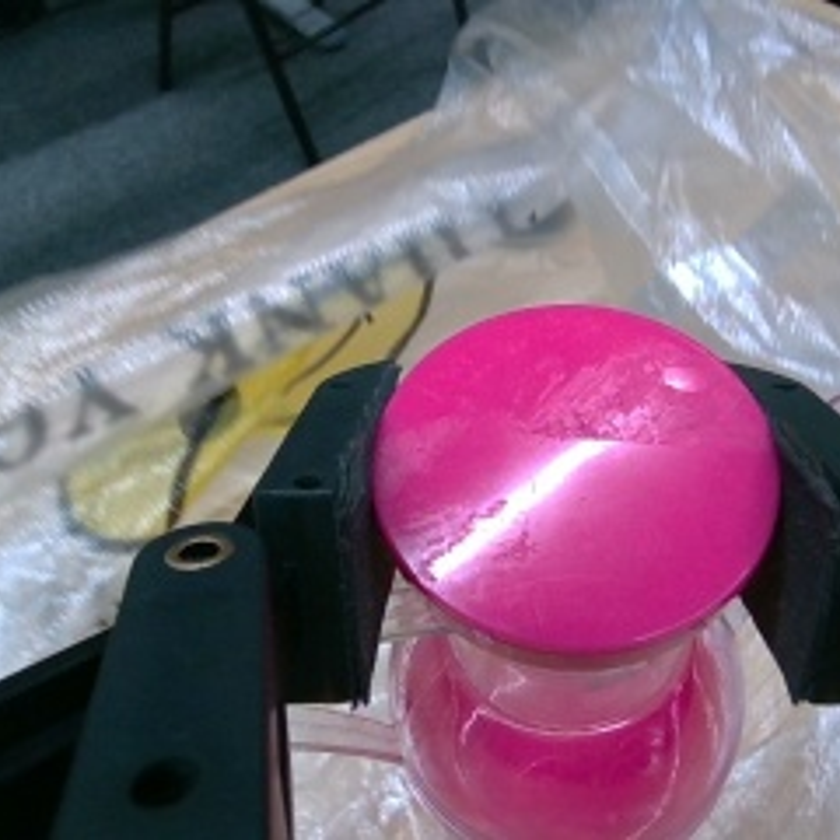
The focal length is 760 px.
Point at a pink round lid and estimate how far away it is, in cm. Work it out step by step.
Location: (579, 460)
Endpoints: (376, 479), (775, 479)
Apparent span = 775 - 376 = 399 px
Real span ~ 4.5 cm
Depth = focal length * real span / apparent span = 760 * 4.5 / 399 = 8.6 cm
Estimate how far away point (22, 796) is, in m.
0.065
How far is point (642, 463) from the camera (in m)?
0.086
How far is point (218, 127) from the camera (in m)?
1.450
